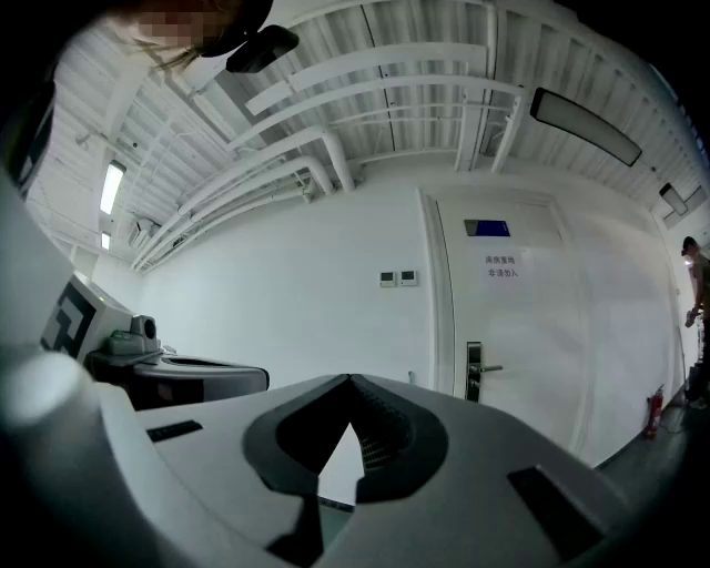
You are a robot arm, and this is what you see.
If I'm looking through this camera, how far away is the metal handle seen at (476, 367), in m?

0.682

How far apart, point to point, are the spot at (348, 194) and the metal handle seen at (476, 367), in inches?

55.4

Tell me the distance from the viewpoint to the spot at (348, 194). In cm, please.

121.4

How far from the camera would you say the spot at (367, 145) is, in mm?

1136

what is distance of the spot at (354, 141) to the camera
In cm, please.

110.8

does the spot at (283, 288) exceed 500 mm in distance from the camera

yes

